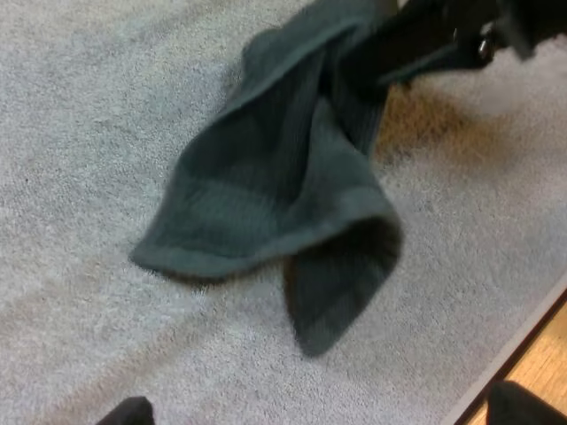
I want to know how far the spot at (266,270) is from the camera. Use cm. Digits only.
32.3

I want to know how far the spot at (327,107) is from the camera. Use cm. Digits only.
33.1

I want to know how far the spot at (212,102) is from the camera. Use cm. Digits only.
36.0

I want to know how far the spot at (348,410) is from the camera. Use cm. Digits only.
30.6

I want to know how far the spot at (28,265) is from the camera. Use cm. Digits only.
28.5

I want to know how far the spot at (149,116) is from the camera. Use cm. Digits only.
34.2

